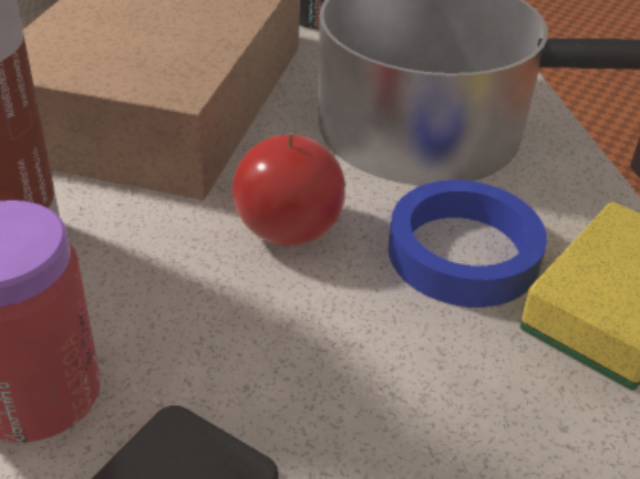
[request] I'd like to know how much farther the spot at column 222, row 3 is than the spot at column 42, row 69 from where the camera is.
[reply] Roughly 9.1cm farther from the camera.
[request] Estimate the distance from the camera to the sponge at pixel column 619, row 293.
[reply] Around 49.6cm.
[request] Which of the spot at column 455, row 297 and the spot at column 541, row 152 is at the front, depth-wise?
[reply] The spot at column 455, row 297 sits closer.
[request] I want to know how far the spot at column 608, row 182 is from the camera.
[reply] 63.6cm.
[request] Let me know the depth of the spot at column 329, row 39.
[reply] The camera is 59.9cm from the spot at column 329, row 39.
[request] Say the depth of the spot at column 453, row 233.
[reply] Roughly 58.5cm from the viewpoint.
